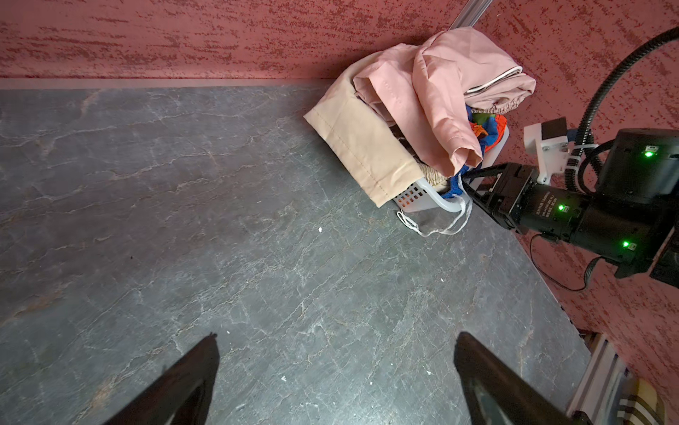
How far apart are the jaw tips and the white perforated basket at 423,200? Report lengths in millimetres. Roughly is fine.
=> I'd put it at 338 mm.
How much does the wrist need to advance for the fingertips to be even with the pink shorts at 433,92? Report lengths in millimetres. Roughly is fine.
=> It's 296 mm.
Sideways adjustment for the pink shorts at 433,92? Report lengths in millimetres. Roughly is fine.
=> Roughly 137 mm right.
Which direction and how far sideways to align the fingertips with the beige shorts at 360,147? Report lengths in millimetres. Roughly is fine.
=> Estimate: 38 mm right.
